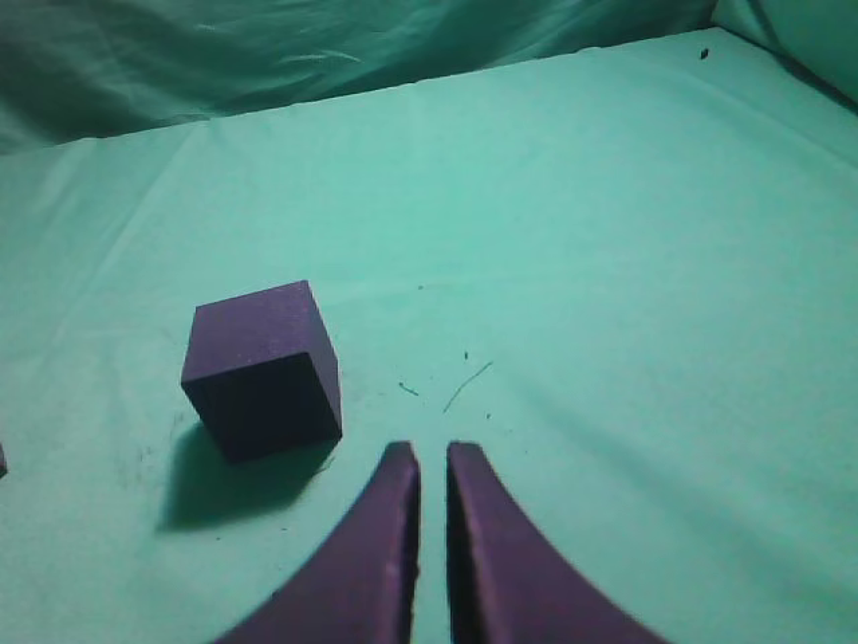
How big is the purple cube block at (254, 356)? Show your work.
True size ≈ 7.5 cm
Endpoints: (240, 297), (278, 450)
Size in pixels = √((278 - 240)² + (450 - 297)²) = 158 px
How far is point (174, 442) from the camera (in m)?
0.330
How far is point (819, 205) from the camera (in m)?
0.381
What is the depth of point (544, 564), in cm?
7.8
